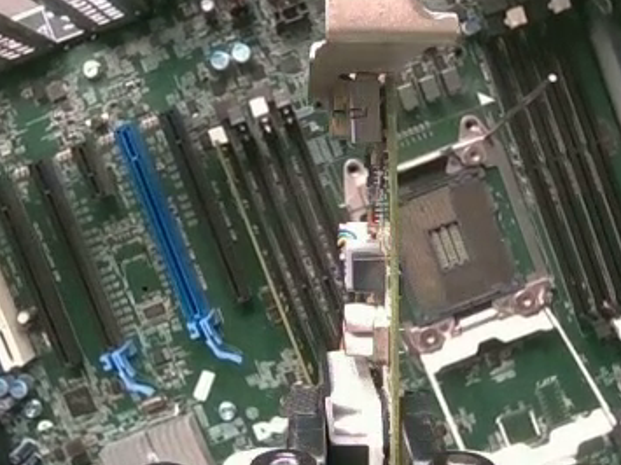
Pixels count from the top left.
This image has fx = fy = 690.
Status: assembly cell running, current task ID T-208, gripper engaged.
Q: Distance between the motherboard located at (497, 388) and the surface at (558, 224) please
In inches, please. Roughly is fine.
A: 3
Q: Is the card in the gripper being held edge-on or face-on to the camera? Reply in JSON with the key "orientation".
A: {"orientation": "edge-on"}
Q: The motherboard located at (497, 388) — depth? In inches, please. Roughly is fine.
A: 13
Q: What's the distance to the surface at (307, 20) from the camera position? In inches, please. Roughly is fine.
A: 12
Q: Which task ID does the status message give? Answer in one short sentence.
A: The current task ID is T-208.
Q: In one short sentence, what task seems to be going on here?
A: A gripper seems to be holding an expansion card over a computer's circuit board, probably to install or remove it.
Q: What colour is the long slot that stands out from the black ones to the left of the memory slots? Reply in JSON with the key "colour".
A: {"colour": "blue"}
